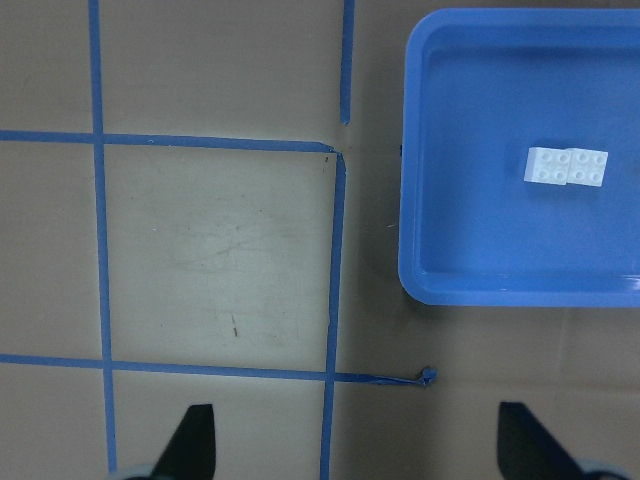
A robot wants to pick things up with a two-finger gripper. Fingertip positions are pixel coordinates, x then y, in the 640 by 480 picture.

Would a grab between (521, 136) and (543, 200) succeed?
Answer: Yes

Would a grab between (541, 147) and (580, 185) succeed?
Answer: No

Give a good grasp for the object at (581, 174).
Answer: [[557, 194], [565, 137]]

